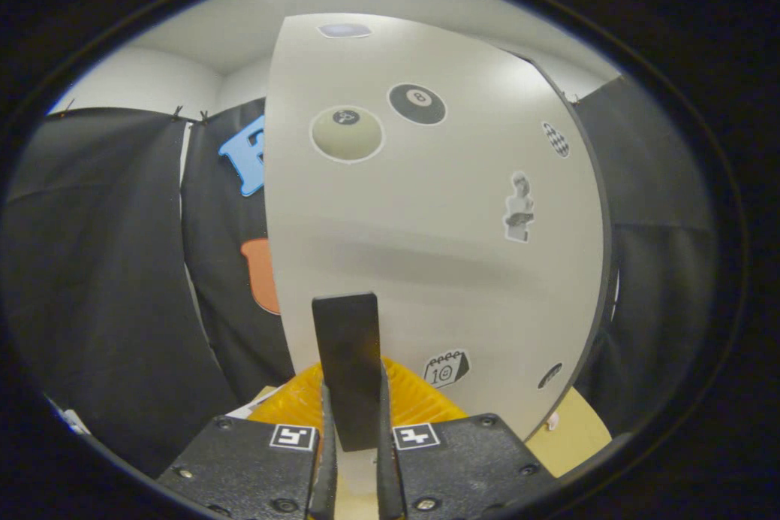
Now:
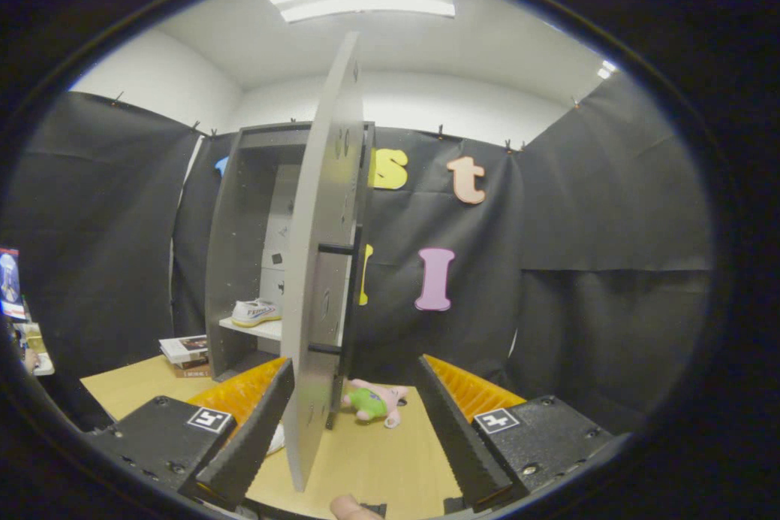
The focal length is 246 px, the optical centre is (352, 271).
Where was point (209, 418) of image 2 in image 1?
on the gripper
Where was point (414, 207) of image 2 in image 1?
hidden
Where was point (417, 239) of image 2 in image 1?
hidden
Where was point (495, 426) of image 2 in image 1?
on the gripper
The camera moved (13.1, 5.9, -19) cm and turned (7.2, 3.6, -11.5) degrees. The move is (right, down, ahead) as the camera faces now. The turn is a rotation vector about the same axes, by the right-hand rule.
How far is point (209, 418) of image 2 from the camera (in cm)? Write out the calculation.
Same point in image 1: it moves with the camera, so can't triangulate
Depth by eye: about 6.5 cm
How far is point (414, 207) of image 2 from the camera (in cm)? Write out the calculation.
Same point in image 1: hidden, so can't triangulate
Depth by eye: about 103.8 cm
